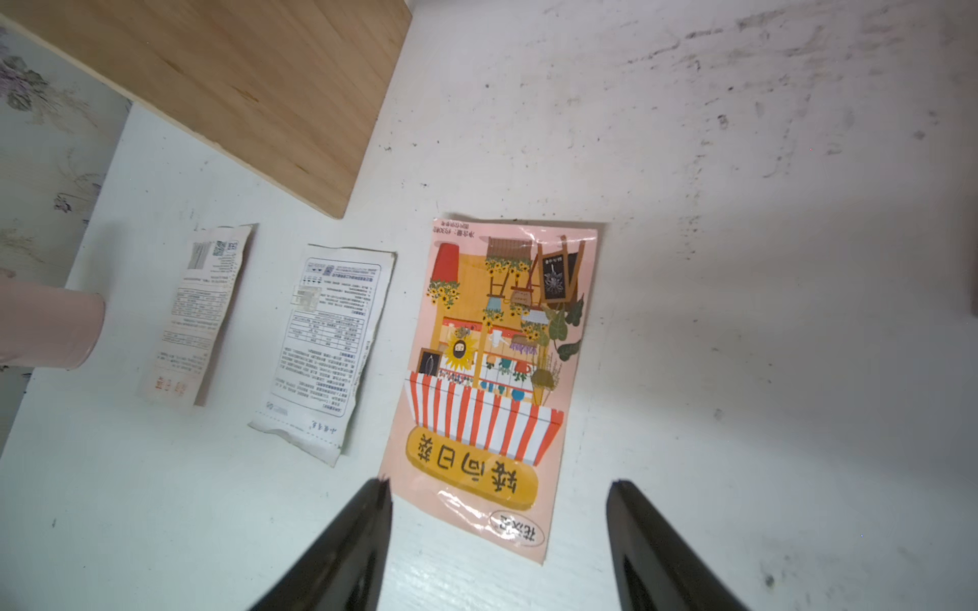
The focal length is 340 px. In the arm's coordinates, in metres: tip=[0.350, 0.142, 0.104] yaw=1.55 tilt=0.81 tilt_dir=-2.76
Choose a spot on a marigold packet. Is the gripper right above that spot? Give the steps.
Marigold packet: at (473, 452)
Spot straight below the gripper: (564, 454)
Error right in the picture ≈ -0.054 m
Error up in the picture ≈ -0.002 m
Picture right, in the arm's axes = (cos(yaw), sin(yaw)) = (cos(1.55), sin(1.55)) = (0.021, 1.000)
Picture up, in the arm's axes = (-sin(yaw), cos(yaw)) = (-1.000, 0.021)
Move = error right × picture right + error up × picture up = -0.054 × (0.021, 1.000) + (-0.002) × (-1.000, 0.021) = (0.001, -0.054) m
New position = tip + move = (0.350, 0.142) + (0.001, -0.054) = (0.351, 0.088) m
Distance to move = √(0.001² + (-0.054)²) = 0.054 m
Lined up (within 0.02 m)? 0.054 ≥ 0.02, so no
